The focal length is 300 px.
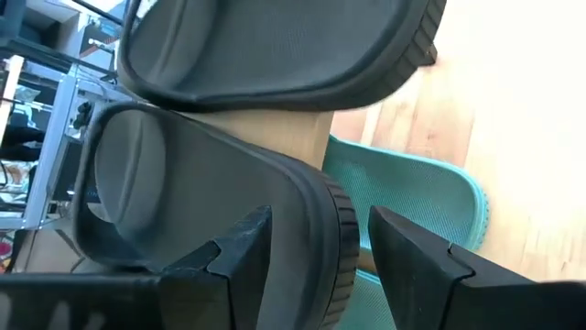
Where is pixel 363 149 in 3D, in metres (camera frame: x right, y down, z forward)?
(0.059, -0.016, 0.261)

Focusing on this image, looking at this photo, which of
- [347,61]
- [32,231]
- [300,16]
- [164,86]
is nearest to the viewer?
[347,61]

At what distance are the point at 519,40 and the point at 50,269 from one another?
13.582ft

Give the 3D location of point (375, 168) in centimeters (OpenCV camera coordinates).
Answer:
(6.8, 0.0, 25.1)

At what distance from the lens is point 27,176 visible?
91.67 inches

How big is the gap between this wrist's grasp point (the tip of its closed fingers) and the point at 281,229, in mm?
23

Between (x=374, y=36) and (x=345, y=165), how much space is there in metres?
0.173

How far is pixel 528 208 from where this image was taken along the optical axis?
20.3 centimetres

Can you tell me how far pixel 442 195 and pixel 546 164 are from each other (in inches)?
2.81

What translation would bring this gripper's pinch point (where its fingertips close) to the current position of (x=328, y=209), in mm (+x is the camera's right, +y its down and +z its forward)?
(2, -4, 3)

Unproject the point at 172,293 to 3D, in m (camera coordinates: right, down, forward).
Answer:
(-0.015, 0.015, 0.036)

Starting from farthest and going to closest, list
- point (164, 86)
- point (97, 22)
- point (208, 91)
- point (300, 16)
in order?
1. point (97, 22)
2. point (164, 86)
3. point (208, 91)
4. point (300, 16)

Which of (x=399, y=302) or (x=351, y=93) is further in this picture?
(x=351, y=93)

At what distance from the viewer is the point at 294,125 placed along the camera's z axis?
148 mm

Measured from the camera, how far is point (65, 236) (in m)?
3.010

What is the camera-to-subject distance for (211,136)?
165mm

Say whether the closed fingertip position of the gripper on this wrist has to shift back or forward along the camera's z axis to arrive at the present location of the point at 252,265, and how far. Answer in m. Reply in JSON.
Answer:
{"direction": "back", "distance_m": 0.035}

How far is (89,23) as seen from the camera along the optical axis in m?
2.853

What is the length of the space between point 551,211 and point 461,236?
6.3 centimetres

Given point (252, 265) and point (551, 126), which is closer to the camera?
point (252, 265)

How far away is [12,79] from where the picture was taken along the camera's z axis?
6.570ft

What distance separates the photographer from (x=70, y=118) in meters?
2.333

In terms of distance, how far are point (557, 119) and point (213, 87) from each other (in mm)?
231

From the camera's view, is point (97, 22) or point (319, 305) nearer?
point (319, 305)

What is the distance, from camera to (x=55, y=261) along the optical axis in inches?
119.74

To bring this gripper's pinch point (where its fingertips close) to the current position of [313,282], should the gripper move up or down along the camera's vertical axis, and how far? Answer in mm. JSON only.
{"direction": "down", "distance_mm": 23}

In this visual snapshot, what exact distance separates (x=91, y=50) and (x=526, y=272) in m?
3.664
